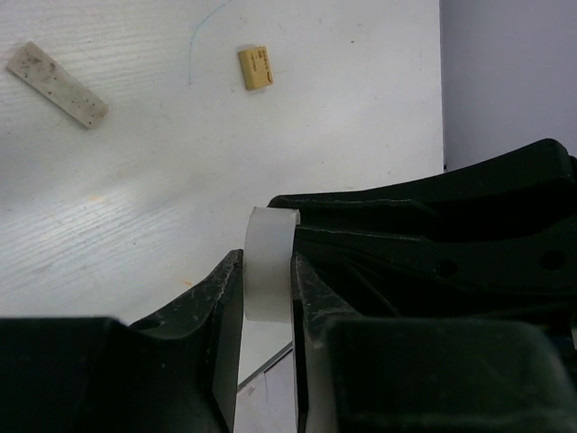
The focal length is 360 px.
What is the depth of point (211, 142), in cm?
30.0
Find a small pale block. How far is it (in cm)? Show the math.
Position in the image: (31, 65)
Opposite edges: (49, 99), (68, 73)
Size in pixels = √((68 − 49)² + (99 − 73)²) = 32 px
Actual size ≈ 1.9 cm
Distance from the camera = focal length × actual size / size in pixels = 360 × 1.9 / 32 = 21.4 cm
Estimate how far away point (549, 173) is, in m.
0.130
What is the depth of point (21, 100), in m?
0.213
